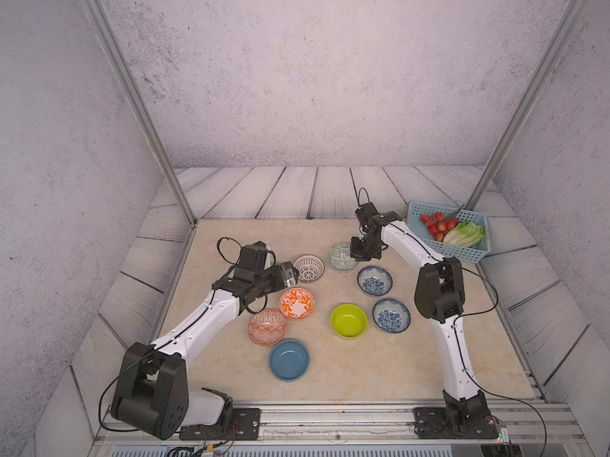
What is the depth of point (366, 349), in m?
0.881
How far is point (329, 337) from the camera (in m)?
0.904
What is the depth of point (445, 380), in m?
0.674
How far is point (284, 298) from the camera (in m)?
0.941
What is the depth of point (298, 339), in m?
0.897
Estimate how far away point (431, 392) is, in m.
0.804
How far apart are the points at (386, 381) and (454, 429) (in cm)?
19.4
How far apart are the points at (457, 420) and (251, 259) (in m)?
0.593
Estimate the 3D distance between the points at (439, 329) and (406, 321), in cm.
26.8
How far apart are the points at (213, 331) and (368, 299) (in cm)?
58.2
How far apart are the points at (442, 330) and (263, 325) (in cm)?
52.7
